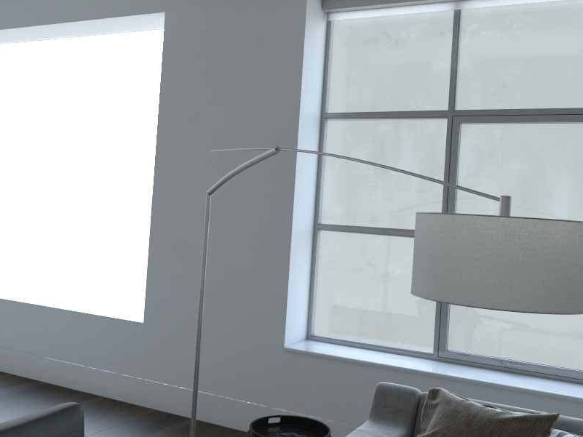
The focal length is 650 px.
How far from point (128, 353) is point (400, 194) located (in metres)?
12.9

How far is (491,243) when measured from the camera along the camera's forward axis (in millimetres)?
1387

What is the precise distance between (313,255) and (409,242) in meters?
13.0

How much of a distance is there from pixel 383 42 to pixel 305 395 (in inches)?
581

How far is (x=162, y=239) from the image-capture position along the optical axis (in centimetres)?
466

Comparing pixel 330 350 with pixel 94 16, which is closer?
pixel 330 350

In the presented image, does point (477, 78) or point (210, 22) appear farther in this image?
point (477, 78)

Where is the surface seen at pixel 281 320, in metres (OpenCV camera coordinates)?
(-0.07, 0.66, 4.20)

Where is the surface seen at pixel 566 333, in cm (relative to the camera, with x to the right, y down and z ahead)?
(760, 317, 1781)

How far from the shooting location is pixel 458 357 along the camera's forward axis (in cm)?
398

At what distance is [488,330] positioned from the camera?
1722cm

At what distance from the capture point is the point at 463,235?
142 centimetres

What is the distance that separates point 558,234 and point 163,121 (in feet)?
12.2

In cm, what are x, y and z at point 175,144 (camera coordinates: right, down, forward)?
(-84, -53, 463)

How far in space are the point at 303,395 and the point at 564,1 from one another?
713 inches

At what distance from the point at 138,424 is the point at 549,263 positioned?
3550 millimetres

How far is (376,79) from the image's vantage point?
55.2 ft

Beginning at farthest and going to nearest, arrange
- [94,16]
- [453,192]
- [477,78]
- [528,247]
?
[477,78] > [94,16] > [453,192] > [528,247]

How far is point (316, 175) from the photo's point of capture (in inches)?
175

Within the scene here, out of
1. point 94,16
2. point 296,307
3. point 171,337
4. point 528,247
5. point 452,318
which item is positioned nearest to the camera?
point 528,247

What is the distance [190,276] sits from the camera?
179 inches

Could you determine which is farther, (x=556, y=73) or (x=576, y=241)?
(x=556, y=73)

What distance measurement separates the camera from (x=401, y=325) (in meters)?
16.7
